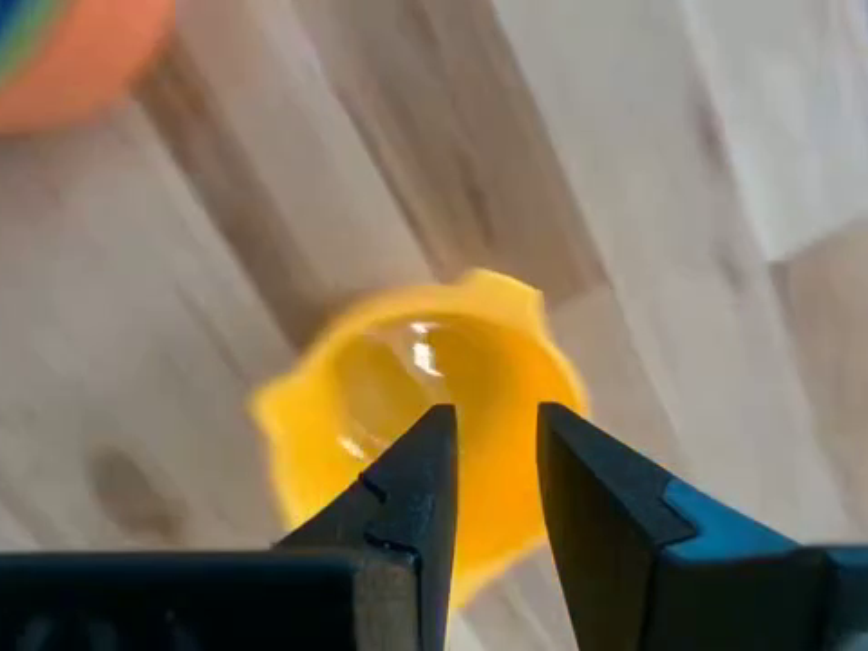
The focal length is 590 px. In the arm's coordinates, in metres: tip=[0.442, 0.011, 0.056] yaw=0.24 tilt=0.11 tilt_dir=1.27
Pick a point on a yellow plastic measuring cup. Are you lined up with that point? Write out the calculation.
Yellow plastic measuring cup: pixel (433, 344)
Going straight down, the gripper lands at: (473, 346)
Offset right in the picture ≈ -0.011 m
Offset up in the picture ≈ 0.000 m
Picture right, in the arm's axes = (cos(yaw), sin(yaw)) = (cos(0.24), sin(0.24)) = (0.971, 0.238)
Picture up, in the arm's axes = (-sin(yaw), cos(yaw)) = (-0.238, 0.971)
Move = offset right × picture right + offset up × picture up = -0.011 × (0.971, 0.238) + 0.000 × (-0.238, 0.971) = (-0.011, -0.003) m
Target = tip + move = (0.442, 0.011) + (-0.011, -0.003) = (0.431, 0.008) m
Length of the move = √((-0.011)² + (-0.003)²) = 0.011 m
Lined up (within 0.02 m)? 0.011 < 0.02, so yes
